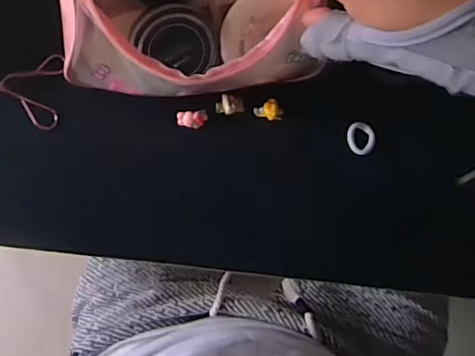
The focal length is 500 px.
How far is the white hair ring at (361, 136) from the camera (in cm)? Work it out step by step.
Edges: (361, 121), (361, 155)
Actual size ≈ 3.0 cm
Apparent size = 155 − 121 = 34 px
Depth = focal length × actual size ÷ apparent size = 500 × 3.0 ÷ 34 = 44.1 cm
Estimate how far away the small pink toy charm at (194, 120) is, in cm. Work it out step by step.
Edges: (176, 121), (208, 119)
Actual size ≈ 2.8 cm
Apparent size = √((208 − 176)² + (121 − 119)²) = 32 px
Depth = focal length × actual size ÷ apparent size = 500 × 2.8 ÷ 32 = 43.8 cm
